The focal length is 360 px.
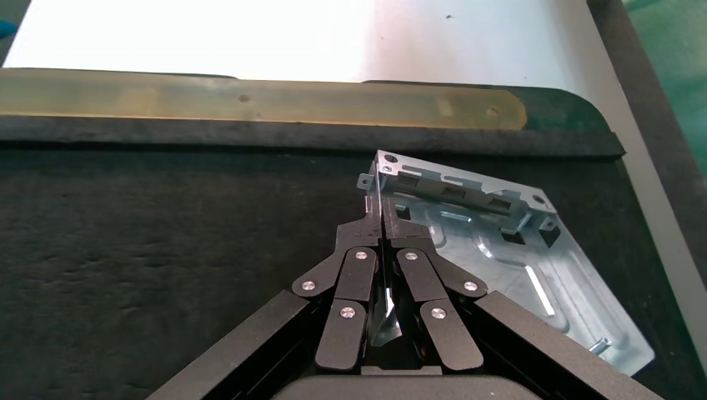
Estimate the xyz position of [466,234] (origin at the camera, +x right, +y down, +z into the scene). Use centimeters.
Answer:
(6.0, 1.7, 19.7)

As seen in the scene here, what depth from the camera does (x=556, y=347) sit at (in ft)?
0.258

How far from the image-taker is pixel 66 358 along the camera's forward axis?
0.193m

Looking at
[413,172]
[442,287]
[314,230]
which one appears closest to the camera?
[442,287]

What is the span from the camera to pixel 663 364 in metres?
0.240

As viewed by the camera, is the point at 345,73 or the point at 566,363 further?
the point at 345,73

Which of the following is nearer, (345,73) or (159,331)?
(159,331)

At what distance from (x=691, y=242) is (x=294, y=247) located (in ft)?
1.073

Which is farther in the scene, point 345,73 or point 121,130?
point 345,73

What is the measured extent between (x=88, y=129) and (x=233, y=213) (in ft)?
0.385

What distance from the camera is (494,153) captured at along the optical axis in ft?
0.924

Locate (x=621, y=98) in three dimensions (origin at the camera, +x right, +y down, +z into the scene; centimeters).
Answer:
(26.5, -10.5, 35.9)

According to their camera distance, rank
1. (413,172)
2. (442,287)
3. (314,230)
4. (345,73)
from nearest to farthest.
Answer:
(442,287)
(413,172)
(314,230)
(345,73)

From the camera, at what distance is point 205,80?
0.281m

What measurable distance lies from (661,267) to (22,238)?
0.437m

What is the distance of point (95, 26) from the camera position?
340 millimetres

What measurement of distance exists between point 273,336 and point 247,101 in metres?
0.231

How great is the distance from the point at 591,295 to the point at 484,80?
25.0cm

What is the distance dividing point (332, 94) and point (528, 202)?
0.170m

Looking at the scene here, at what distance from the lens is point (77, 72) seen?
26.9 cm

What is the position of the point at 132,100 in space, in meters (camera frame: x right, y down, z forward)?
(-0.164, -0.076, 0.264)

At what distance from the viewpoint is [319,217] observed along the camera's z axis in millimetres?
248

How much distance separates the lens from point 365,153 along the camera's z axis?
0.270 meters
